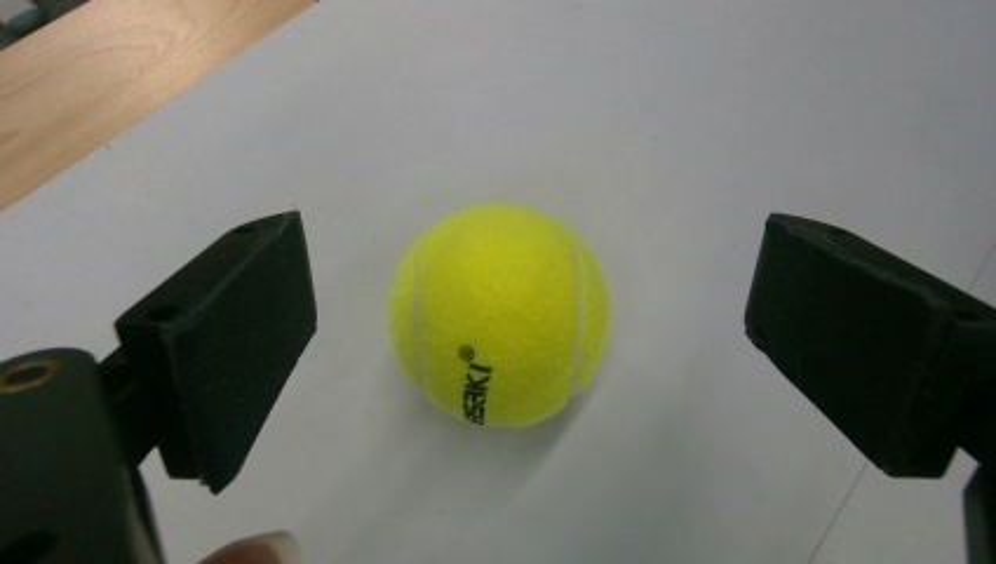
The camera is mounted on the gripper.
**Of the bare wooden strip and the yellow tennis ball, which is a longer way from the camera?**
bare wooden strip

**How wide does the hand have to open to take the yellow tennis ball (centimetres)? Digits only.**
6.1

